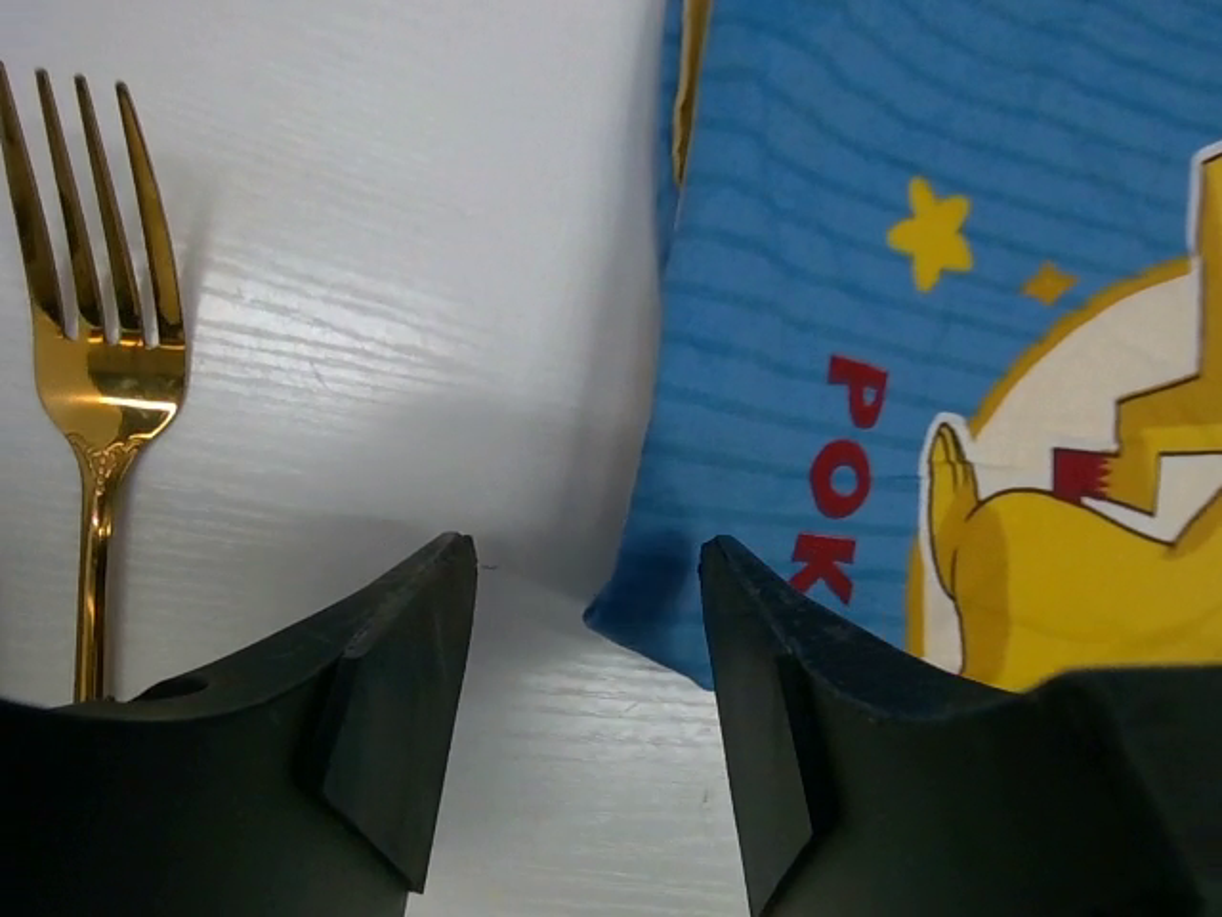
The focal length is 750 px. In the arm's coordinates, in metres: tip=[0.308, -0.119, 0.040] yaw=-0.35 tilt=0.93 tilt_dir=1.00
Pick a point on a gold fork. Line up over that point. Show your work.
Gold fork: pixel (111, 392)
Going straight down, the gripper lands at: (562, 541)
Offset right in the picture ~ -0.090 m
Offset up in the picture ~ 0.032 m
Picture right, in the arm's axes = (cos(yaw), sin(yaw)) = (cos(-0.35), sin(-0.35)) = (0.939, -0.343)
Picture up, in the arm's axes = (-sin(yaw), cos(yaw)) = (0.343, 0.939)
Move = offset right * picture right + offset up * picture up = -0.090 * (0.939, -0.343) + 0.032 * (0.343, 0.939) = (-0.074, 0.061) m
Target = tip + move = (0.308, -0.119) + (-0.074, 0.061) = (0.234, -0.058) m
Length of the move = sqrt((-0.074)**2 + 0.061**2) = 0.096 m
Already lined up (within 0.02 m)? 0.096 >= 0.02, so no
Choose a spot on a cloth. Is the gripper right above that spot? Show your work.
Cloth: pixel (940, 373)
Going straight down, the gripper lands at: (562, 541)
Offset right in the picture ~ 0.101 m
Offset up in the picture ~ 0.042 m
Picture right, in the arm's axes = (cos(yaw), sin(yaw)) = (cos(-0.35), sin(-0.35)) = (0.939, -0.343)
Picture up, in the arm's axes = (-sin(yaw), cos(yaw)) = (0.343, 0.939)
Move = offset right * picture right + offset up * picture up = 0.101 * (0.939, -0.343) + 0.042 * (0.343, 0.939) = (0.109, 0.005) m
Target = tip + move = (0.308, -0.119) + (0.109, 0.005) = (0.417, -0.114) m
Length of the move = sqrt(0.109**2 + 0.005**2) = 0.109 m
Lined up (within 0.02 m)? 0.109 >= 0.02, so no
